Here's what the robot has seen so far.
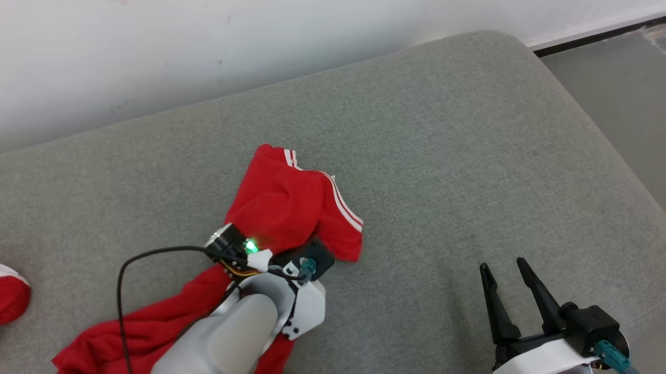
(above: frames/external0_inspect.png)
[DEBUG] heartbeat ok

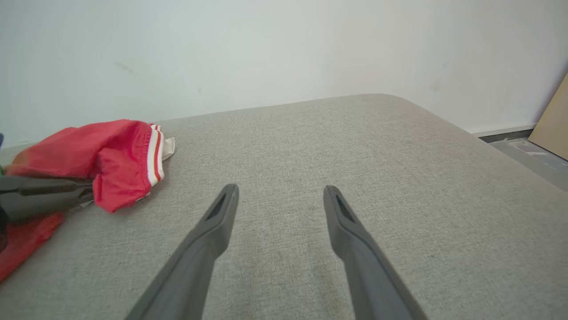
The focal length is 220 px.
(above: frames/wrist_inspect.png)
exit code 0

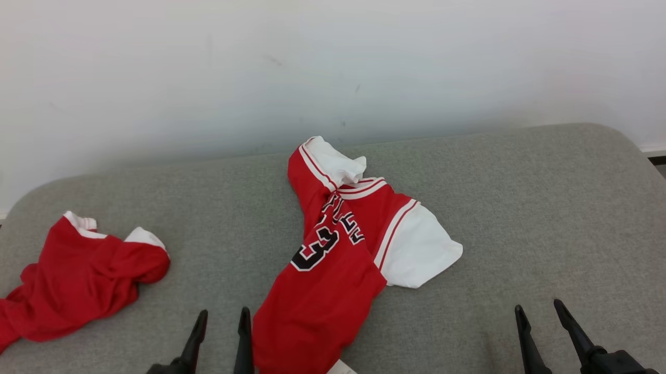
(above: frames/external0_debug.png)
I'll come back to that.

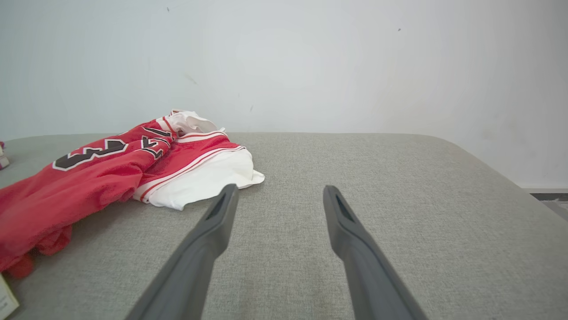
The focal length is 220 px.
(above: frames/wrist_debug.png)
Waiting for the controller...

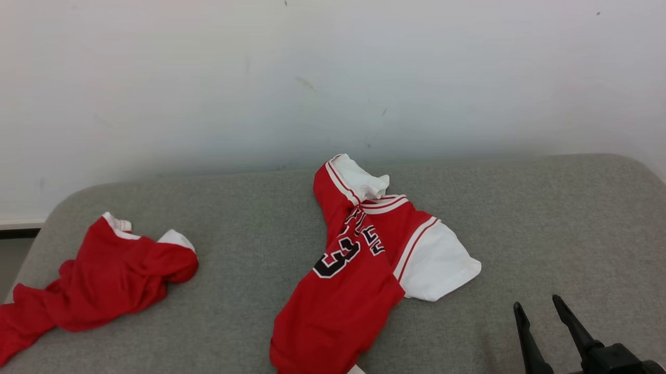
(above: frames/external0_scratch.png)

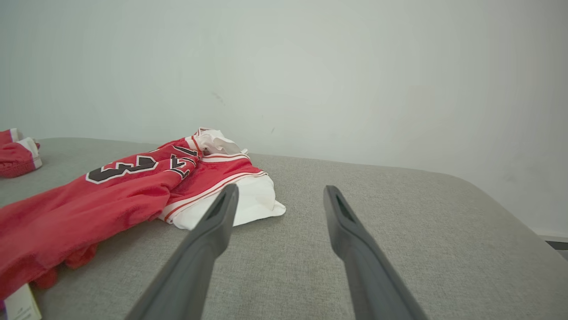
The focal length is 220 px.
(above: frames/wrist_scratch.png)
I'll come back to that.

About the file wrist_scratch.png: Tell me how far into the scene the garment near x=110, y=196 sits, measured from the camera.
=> 8.2 inches from the camera.
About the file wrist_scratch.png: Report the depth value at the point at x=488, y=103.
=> I'd say 21.2 inches.
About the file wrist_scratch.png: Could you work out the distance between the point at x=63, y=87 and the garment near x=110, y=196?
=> Approximately 28.6 inches.
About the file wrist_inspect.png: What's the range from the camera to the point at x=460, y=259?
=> 6.0 inches, roughly.
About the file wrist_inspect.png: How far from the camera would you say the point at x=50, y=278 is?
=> 6.0 inches or so.
